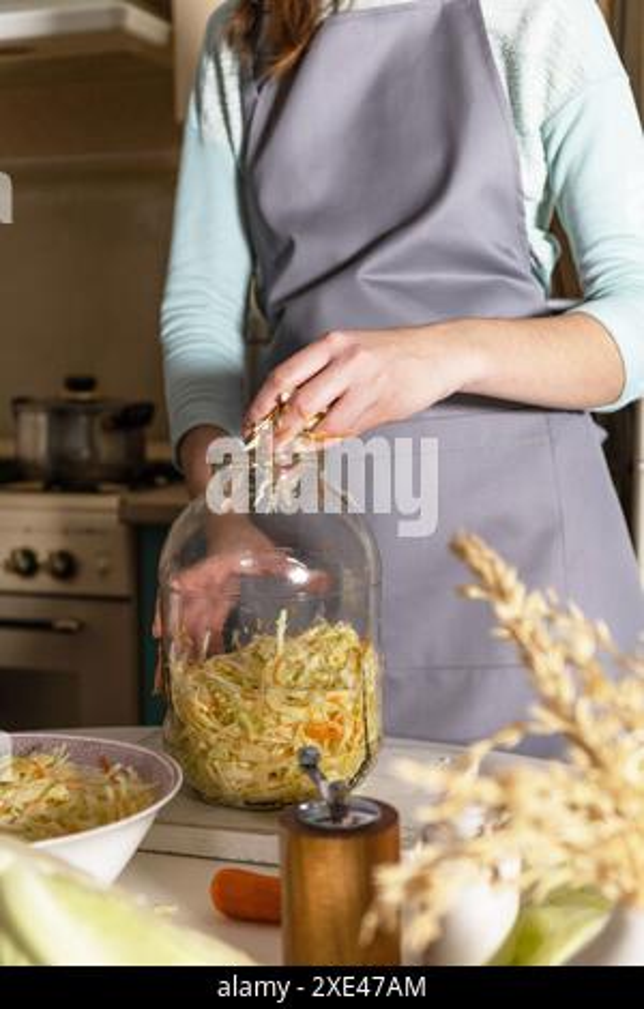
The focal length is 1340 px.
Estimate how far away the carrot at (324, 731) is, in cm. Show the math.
Opposite edges: (304, 733), (343, 733)
Actual size ≈ 2.8 cm
Apparent size = 343 - 304 = 39 px
Distance = focal length * actual size / apparent size = 1340 * 2.8 / 39 = 96.2 cm
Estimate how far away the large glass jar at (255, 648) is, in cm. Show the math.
Opposite edges: (223, 441), (234, 806)
Actual size ≈ 28.9 cm
Apparent size = sqrt((234 - 223)^2 + (806 - 441)^2) = 365 px
Distance = focal length * actual size / apparent size = 1340 * 28.9 / 365 = 106.1 cm
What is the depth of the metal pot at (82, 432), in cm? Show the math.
Opposite edges: (11, 413), (154, 413)
Actual size ≈ 26.4 cm
Apparent size = 154 - 11 = 143 px
Distance = focal length * actual size / apparent size = 1340 * 26.4 / 143 = 247.4 cm
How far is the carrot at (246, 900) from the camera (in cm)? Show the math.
Opposite edges: (210, 896), (281, 896)
Actual size ≈ 4.3 cm
Apparent size = 281 - 210 = 71 px
Distance = focal length * actual size / apparent size = 1340 * 4.3 / 71 = 81.2 cm
